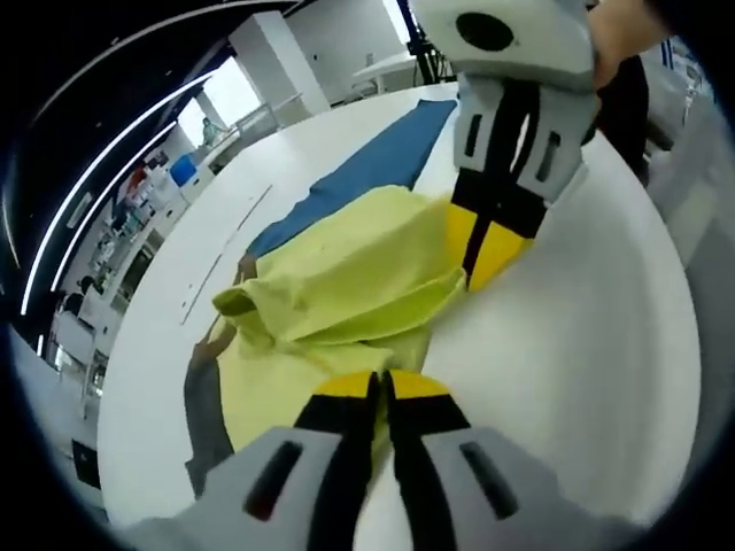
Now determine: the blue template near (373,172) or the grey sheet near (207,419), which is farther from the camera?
the blue template
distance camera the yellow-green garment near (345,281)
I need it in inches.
6.5in
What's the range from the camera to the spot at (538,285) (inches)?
5.4in
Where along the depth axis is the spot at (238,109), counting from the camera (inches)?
158.8in
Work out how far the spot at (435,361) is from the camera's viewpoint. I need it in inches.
5.3in
